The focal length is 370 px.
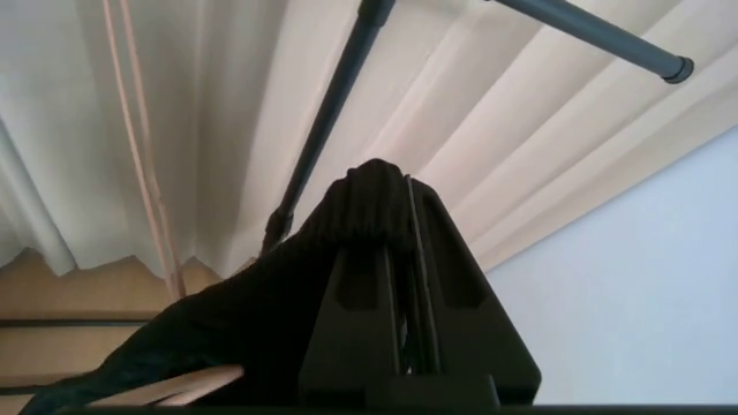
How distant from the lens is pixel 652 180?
2.108 ft

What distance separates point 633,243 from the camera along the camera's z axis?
688mm

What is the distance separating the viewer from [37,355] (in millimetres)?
927

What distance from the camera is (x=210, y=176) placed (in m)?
0.867

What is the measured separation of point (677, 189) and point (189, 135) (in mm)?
902

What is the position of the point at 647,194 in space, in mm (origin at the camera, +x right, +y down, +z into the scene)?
(502, -25, 656)

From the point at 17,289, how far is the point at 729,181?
156.1cm

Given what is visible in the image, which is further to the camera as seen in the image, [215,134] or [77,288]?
[77,288]

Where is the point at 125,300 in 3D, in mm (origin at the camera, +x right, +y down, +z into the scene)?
(-709, 270, 1078)

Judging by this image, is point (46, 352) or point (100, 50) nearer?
point (100, 50)

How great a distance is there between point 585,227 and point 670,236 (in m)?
0.144

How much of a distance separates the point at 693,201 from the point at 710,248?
8.0 centimetres

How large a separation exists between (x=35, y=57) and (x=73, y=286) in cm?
74.4

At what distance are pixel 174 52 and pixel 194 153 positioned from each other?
256mm

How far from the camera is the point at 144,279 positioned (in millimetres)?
1127

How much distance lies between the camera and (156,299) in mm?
1119

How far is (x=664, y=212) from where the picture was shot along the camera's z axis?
25.18 inches

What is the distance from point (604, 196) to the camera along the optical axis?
0.697 metres

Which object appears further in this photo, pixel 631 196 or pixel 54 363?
pixel 54 363

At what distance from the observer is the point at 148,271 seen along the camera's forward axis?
1.148 m

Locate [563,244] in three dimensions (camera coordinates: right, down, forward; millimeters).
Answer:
(428, 79, 804)
